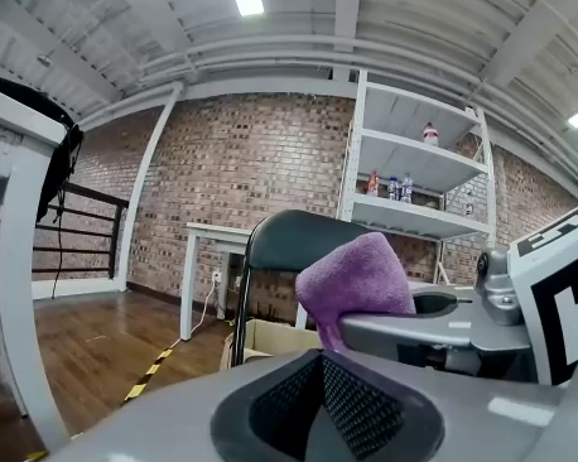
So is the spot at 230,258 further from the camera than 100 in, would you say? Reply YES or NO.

NO

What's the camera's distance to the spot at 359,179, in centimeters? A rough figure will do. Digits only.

159

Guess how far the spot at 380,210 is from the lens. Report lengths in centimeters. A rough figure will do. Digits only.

101

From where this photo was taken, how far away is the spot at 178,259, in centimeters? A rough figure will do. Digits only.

180

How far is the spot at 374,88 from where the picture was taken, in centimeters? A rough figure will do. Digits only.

108

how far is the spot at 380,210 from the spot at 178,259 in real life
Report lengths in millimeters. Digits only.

1846

